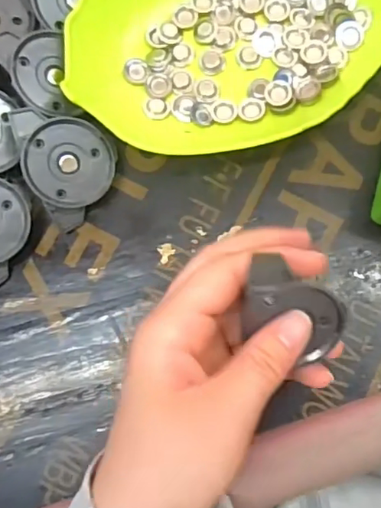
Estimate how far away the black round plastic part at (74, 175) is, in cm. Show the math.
Opposite edges: (40, 126), (98, 202)
Actual size ~ 4.7 cm
Size in the image = sqrt((98 - 40)**2 + (202 - 126)**2) = 96 px
Focal length ~ 530 px
Distance from the camera = focal length * actual size / size in the image = 530 * 4.7 / 96 = 25.9 cm
